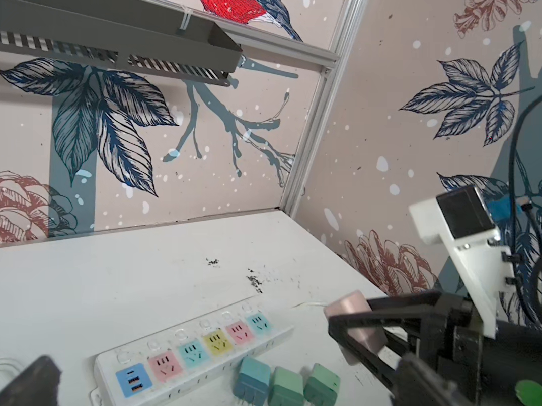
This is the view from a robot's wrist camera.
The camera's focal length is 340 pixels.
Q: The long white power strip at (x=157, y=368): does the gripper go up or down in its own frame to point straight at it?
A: down
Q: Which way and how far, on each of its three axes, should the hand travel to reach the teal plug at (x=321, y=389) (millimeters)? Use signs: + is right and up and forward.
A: (137, -360, 228)
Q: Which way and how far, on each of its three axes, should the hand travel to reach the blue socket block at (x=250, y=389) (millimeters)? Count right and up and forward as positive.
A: (38, -339, 216)
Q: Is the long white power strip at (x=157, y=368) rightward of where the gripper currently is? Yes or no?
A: No
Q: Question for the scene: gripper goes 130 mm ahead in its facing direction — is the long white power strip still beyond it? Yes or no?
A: Yes
